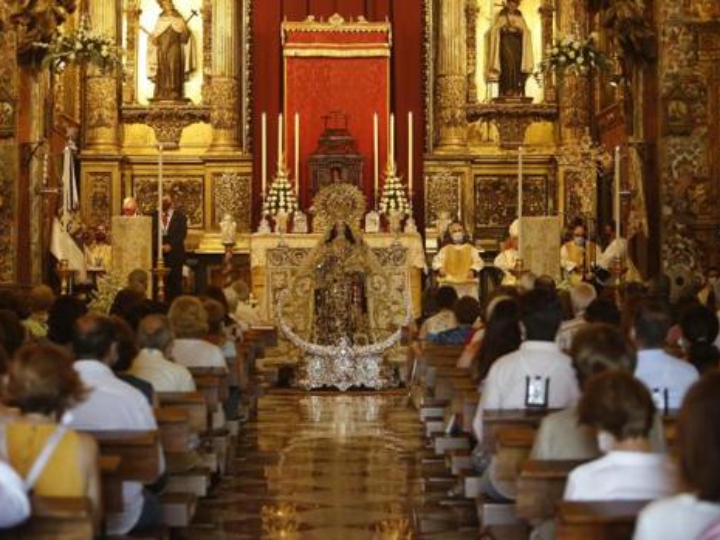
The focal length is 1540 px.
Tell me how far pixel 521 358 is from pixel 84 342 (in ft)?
7.65

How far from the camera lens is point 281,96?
2381cm

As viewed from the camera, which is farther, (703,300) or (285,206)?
(285,206)

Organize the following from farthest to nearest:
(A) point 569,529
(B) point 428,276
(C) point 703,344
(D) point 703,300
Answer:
(B) point 428,276 → (D) point 703,300 → (C) point 703,344 → (A) point 569,529

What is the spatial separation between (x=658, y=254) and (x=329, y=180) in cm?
670

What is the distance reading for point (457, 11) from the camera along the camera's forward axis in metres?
23.8

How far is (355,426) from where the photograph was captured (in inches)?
569

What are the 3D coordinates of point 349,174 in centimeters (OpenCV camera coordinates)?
(-16, -145, 2324)

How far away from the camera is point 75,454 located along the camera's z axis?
537cm

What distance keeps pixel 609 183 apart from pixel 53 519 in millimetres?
17528

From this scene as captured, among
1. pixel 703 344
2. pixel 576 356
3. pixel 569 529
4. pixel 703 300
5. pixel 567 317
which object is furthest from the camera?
pixel 703 300

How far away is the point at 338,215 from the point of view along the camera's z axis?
2019 centimetres

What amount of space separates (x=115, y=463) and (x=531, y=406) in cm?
266

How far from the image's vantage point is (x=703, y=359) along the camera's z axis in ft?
28.9

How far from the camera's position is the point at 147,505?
718 centimetres

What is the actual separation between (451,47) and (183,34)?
164 inches

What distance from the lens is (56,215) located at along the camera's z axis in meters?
19.8

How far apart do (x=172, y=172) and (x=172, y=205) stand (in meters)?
0.67

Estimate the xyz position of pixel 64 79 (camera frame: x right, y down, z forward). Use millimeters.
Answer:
(-4346, -2799, 22542)

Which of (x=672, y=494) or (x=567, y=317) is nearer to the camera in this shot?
(x=672, y=494)

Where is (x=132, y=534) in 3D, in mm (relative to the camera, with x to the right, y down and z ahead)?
(-1069, 1244, 7210)

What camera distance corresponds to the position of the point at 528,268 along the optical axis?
17.2 metres

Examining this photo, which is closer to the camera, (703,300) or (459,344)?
(459,344)
